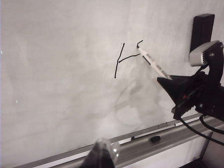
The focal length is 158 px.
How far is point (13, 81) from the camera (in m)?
0.298
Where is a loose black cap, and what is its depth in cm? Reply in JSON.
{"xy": [155, 139], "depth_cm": 54.5}
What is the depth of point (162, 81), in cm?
34.6
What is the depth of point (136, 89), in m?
0.446
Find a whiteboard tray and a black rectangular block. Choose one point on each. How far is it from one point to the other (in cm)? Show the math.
Whiteboard tray: at (147, 148), depth ≈ 51.2 cm
Black rectangular block: at (203, 29), depth ≈ 42.4 cm
Difference in the image plane ≈ 37.7 cm
Depth difference = 51.2 - 42.4 = 8.8 cm
Total distance = √(difference in the image plane² + depth difference²) = √(37.7² + 8.8²) = 38.7 cm
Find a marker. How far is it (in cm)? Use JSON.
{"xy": [154, 64], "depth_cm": 37.0}
